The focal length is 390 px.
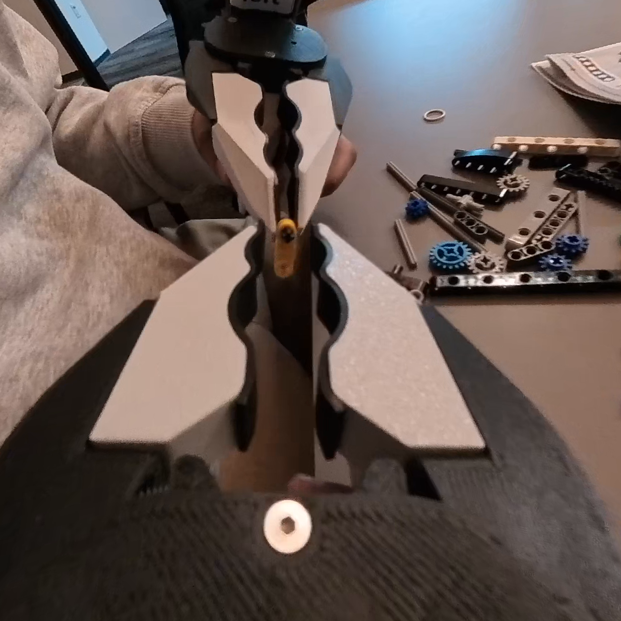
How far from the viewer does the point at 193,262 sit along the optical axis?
0.256 meters

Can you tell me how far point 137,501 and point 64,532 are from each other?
0.010 m

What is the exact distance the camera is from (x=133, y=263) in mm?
220

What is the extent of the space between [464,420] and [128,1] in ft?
16.450

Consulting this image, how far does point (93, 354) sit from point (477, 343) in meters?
0.165

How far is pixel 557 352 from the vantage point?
179mm

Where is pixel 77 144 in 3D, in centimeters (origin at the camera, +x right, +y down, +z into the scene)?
(-19.7, -14.1, 29.8)

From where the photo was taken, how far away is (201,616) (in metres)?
0.047

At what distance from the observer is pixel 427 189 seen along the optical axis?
0.828 feet

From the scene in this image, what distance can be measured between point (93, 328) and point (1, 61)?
19.7cm

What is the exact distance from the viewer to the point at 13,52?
0.737ft

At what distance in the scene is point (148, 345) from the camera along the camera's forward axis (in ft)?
0.268

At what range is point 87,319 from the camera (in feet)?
0.606

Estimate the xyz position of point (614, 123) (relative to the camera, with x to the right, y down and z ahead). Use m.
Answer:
(0.202, -0.127, 0.254)

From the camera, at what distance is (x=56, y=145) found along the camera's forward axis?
29.7 centimetres

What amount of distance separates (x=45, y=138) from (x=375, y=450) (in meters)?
0.285

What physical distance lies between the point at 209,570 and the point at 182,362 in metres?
0.038

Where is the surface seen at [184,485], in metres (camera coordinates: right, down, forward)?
(-0.019, 0.025, 0.061)
